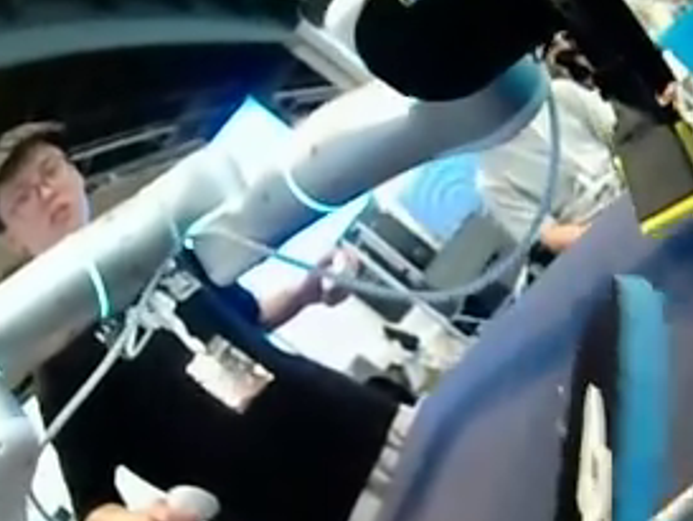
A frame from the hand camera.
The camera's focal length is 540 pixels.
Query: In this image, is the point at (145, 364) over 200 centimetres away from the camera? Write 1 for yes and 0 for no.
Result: 0
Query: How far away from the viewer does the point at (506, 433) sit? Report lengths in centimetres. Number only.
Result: 47.1
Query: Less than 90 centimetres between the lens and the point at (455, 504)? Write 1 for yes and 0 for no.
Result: 1
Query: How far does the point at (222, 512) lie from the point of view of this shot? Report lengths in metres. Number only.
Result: 0.761
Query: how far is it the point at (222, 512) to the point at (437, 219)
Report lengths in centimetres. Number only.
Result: 278.1
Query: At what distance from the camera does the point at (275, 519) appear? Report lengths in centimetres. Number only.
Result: 76.6
